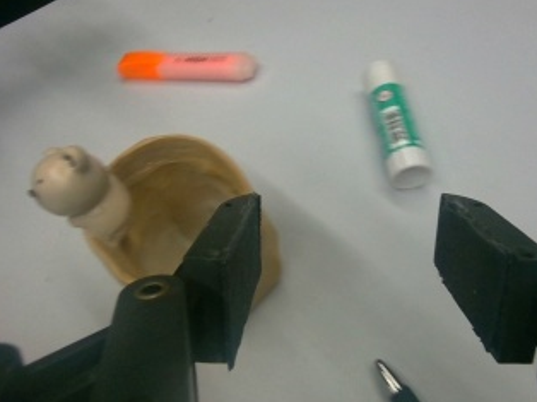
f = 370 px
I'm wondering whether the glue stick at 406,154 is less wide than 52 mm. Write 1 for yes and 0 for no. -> 1
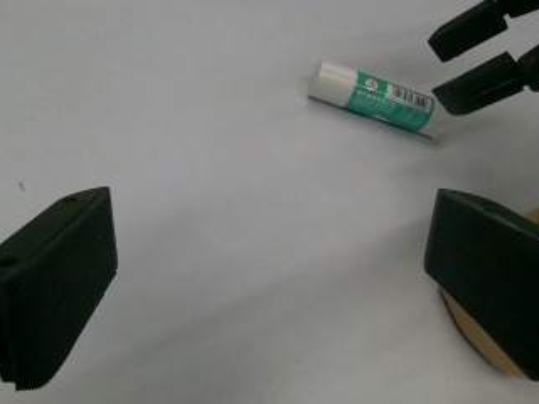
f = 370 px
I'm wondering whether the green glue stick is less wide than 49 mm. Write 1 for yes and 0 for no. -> 1
